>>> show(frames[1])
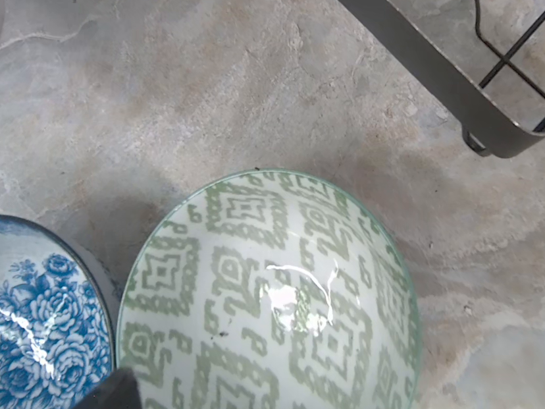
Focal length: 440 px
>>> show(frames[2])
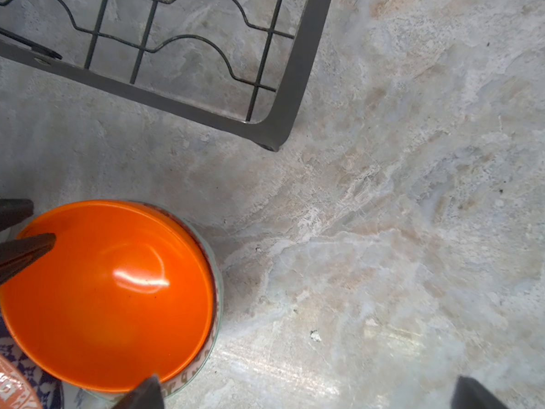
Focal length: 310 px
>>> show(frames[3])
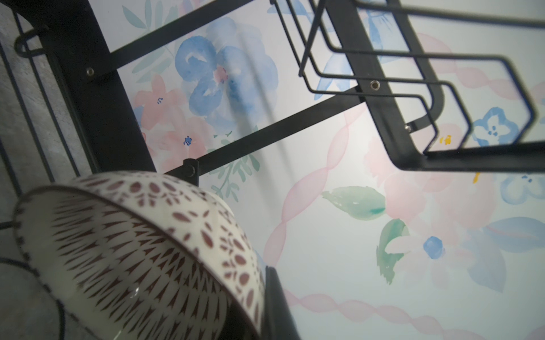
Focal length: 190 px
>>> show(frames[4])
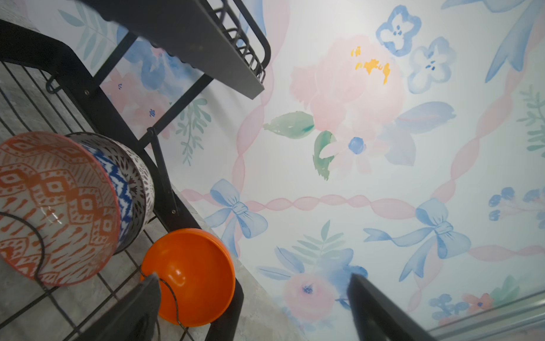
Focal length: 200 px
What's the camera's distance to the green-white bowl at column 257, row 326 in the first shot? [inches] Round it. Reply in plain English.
The depth is 9 inches.
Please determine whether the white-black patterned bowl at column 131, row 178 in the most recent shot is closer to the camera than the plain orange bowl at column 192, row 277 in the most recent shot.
Yes
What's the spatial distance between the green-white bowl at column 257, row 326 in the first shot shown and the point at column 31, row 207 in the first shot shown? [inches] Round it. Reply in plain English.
Straight line: 6 inches.
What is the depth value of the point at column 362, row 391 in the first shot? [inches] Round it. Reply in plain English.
Estimated at 8 inches.
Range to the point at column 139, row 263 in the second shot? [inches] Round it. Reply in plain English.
8 inches, roughly.
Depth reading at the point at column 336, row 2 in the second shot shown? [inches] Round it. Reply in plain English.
It's about 9 inches away.
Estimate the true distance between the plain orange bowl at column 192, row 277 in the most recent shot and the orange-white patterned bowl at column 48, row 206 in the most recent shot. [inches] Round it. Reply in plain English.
It comes to 6 inches.
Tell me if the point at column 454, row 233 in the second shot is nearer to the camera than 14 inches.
Yes
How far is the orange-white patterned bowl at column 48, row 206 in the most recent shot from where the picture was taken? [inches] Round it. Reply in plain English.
The camera is 7 inches from the orange-white patterned bowl at column 48, row 206 in the most recent shot.
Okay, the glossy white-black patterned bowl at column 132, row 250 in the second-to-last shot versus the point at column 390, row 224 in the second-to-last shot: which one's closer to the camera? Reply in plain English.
The glossy white-black patterned bowl at column 132, row 250 in the second-to-last shot, by the look of it.
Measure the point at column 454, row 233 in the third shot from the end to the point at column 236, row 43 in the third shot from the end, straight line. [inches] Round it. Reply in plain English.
My estimate is 8 inches.
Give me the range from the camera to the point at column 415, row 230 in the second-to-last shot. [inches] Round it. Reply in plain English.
Estimated at 11 inches.
